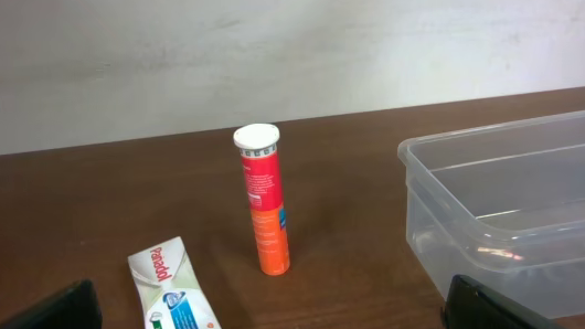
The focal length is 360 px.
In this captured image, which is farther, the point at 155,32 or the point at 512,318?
the point at 155,32

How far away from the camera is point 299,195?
431 millimetres

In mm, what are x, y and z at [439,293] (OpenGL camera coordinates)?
(120, -105, -296)

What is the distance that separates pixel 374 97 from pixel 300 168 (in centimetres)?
23.2

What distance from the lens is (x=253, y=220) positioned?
30.1 cm

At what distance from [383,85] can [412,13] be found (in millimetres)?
118

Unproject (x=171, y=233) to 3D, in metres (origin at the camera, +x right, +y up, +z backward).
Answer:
(-0.134, -0.076, -0.389)

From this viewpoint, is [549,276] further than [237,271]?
No

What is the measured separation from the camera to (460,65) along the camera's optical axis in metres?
0.618

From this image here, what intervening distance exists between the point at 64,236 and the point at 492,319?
1.466 feet

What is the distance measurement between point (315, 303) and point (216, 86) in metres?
0.419

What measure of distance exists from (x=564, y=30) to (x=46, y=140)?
0.903m

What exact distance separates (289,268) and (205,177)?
0.695 ft

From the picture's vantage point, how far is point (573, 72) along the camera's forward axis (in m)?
0.640

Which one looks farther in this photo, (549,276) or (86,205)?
(86,205)

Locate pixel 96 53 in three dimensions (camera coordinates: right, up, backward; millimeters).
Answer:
(-314, 178, -560)

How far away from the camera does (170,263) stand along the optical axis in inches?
12.16

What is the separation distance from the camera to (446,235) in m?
0.260

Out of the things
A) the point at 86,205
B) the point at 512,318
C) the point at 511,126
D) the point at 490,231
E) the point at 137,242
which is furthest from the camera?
the point at 86,205

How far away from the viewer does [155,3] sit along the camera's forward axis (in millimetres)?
533

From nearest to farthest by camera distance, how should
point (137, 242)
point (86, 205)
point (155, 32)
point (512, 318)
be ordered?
point (512, 318)
point (137, 242)
point (86, 205)
point (155, 32)

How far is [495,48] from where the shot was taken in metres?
0.607

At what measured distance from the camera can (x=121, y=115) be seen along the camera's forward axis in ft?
2.007
